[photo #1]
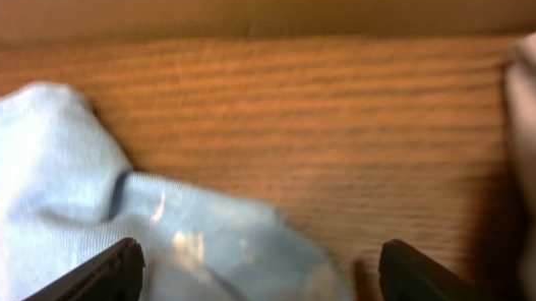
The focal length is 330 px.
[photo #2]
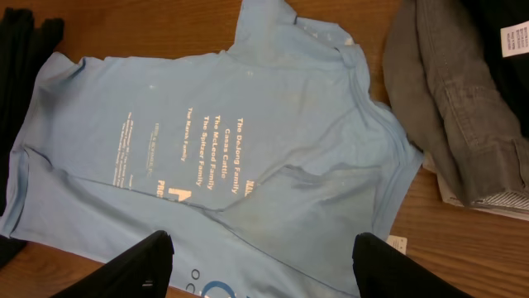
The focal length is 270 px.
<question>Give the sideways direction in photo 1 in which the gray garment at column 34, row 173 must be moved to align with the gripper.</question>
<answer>right</answer>
